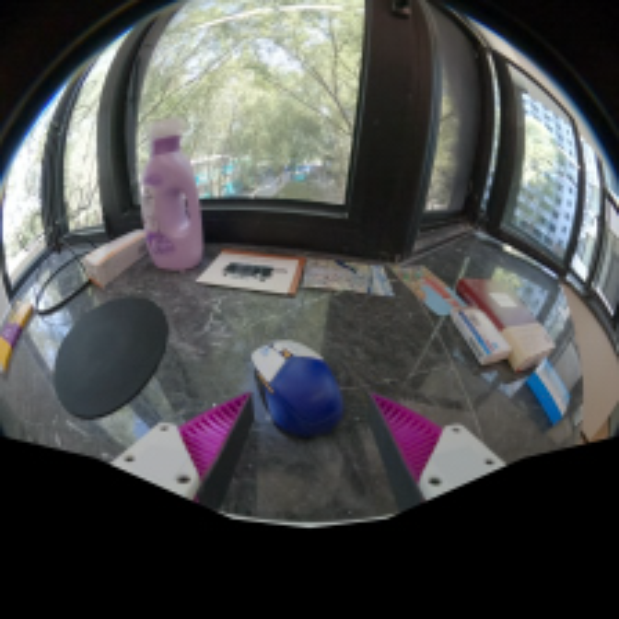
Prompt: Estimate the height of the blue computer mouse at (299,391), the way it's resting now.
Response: 42 millimetres.

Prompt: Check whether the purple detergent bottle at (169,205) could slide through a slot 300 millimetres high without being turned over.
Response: Yes.

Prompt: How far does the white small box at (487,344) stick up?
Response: 23 millimetres.

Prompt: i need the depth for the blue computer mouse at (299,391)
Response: 186 millimetres.

